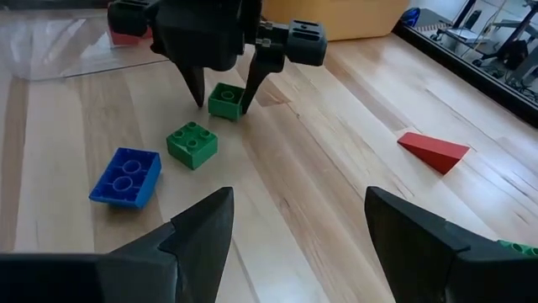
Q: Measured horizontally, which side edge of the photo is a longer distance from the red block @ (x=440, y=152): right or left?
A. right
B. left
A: B. left
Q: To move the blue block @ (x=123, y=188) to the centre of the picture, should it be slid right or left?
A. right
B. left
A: A. right
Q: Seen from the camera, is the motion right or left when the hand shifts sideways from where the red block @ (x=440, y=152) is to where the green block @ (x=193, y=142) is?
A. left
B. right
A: A. left
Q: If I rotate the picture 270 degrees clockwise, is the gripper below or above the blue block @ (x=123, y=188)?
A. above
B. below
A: A. above
